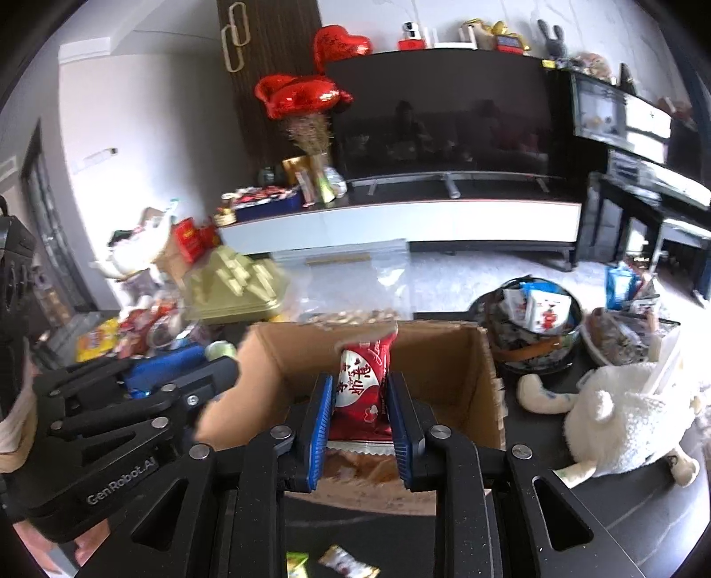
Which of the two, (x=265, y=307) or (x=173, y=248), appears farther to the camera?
(x=173, y=248)

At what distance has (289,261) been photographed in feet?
1.285

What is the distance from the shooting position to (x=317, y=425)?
0.083 m

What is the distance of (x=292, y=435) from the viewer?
0.076 metres

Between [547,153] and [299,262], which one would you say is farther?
[547,153]

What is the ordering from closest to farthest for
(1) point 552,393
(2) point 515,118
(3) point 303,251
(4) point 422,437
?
(4) point 422,437
(1) point 552,393
(3) point 303,251
(2) point 515,118

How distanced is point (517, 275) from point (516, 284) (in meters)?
0.993

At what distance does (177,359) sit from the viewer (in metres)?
0.137

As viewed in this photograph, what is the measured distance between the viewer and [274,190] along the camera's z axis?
1.363m

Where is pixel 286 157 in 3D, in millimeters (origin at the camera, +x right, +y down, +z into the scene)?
(-439, -889, 1423)

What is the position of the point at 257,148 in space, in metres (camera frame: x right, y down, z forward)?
(-0.645, -0.988, 1.429)

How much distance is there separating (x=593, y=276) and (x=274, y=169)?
196.5 cm

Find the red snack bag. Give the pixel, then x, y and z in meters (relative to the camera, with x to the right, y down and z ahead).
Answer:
(362, 391), at (0.001, 0.036, 0.110)

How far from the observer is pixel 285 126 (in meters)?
1.192

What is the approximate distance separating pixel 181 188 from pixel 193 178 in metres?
0.207

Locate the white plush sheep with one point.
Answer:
[622, 422]

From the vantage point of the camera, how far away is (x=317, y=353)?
11.51 inches

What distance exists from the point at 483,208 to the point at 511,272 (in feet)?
1.228

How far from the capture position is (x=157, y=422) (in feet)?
0.238
